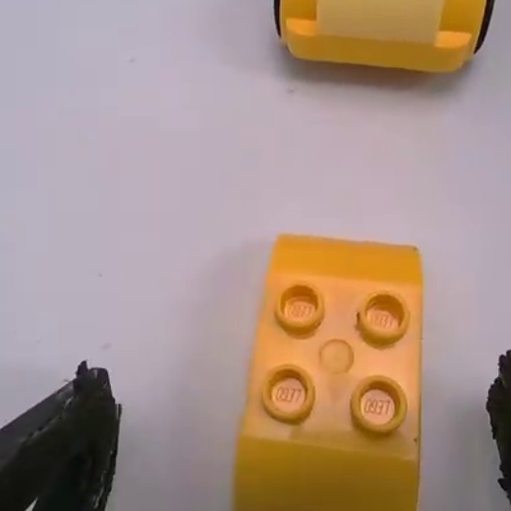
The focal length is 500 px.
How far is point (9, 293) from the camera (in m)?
0.124
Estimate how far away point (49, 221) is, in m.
0.134
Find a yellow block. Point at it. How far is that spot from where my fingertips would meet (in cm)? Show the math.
Where the fingertips would meet: pixel (295, 395), depth ≈ 9.5 cm
Yellow block: pixel (330, 421), depth ≈ 8.5 cm
Ahead = object depth - fingertip depth = 8.5 - 9.5 = -1.0 cm
Right of the fingertips ≈ 0.6 cm
Down from the fingertips ≈ 0.1 cm
Distance = √(ahead² + right² + down²) = √((-1.0)² + 0.6² + 0.1²) = 1.2 cm
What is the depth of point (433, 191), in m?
0.133
